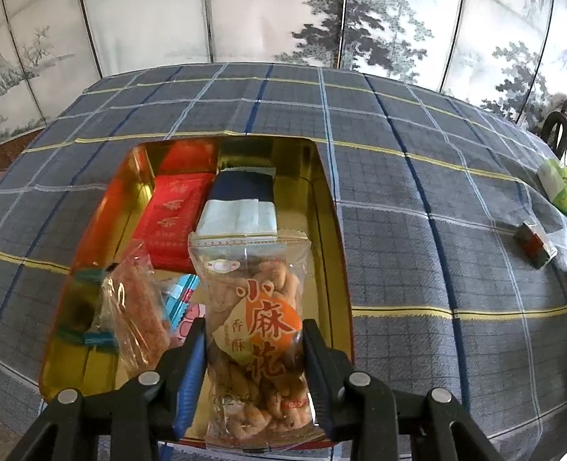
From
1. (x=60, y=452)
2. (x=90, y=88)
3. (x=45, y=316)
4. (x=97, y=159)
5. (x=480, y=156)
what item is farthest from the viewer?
(x=90, y=88)

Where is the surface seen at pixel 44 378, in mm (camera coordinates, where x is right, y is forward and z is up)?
(-134, 98, -83)

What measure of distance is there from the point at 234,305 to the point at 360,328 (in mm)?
122

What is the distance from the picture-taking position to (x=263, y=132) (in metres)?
0.342

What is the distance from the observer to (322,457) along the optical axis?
0.416 ft

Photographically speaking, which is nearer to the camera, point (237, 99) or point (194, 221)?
point (194, 221)

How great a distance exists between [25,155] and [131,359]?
467 mm

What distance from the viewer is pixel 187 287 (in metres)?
0.170

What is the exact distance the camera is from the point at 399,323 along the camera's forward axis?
0.619ft

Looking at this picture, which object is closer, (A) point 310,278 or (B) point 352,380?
(B) point 352,380

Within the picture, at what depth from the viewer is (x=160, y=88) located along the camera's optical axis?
456 mm

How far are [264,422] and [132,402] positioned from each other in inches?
2.09

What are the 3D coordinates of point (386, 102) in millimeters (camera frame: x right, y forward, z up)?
(193, 450, 234)

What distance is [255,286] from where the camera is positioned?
0.339 ft

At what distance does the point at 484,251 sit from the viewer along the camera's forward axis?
0.243 metres

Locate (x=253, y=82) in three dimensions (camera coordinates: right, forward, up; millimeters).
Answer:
(-49, 465, 275)

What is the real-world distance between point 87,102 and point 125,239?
1.484 ft

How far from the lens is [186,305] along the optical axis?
0.534 feet

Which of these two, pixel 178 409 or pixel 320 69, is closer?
pixel 178 409

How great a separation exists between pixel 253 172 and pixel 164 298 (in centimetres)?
14.6

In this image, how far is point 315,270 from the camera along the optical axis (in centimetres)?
21.5

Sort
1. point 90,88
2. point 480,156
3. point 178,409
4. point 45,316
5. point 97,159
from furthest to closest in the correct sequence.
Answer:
1. point 90,88
2. point 480,156
3. point 97,159
4. point 45,316
5. point 178,409

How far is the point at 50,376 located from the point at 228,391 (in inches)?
4.68
